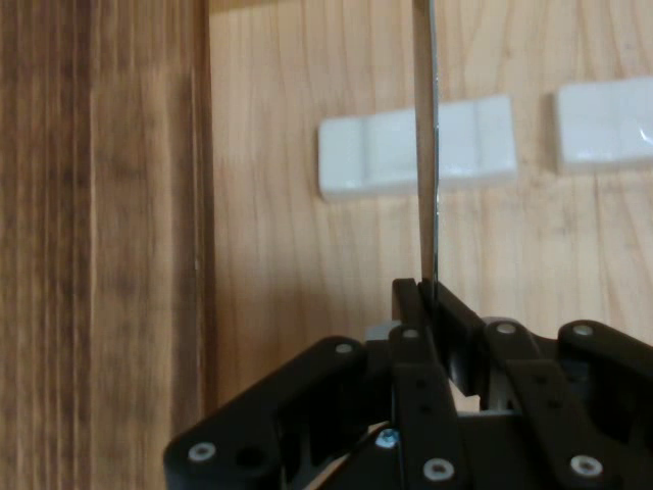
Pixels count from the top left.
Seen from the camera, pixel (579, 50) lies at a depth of 32.9 cm.
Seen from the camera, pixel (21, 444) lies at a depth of 26.0 cm.
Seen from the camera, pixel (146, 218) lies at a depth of 25.9 cm.
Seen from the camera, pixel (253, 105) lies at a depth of 37.4 cm.
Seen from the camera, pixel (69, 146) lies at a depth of 27.4 cm.
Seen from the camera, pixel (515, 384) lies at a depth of 11.7 cm.
